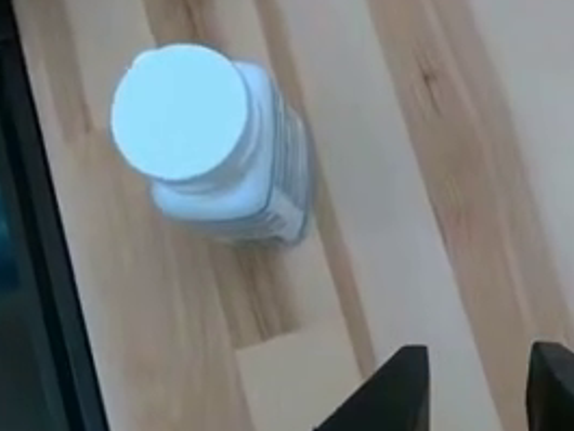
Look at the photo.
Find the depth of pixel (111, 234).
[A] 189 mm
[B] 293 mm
B
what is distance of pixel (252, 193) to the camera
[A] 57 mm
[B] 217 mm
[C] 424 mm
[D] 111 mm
B
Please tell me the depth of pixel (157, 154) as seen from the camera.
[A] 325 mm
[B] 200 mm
B
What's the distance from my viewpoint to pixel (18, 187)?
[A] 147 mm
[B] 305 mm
B
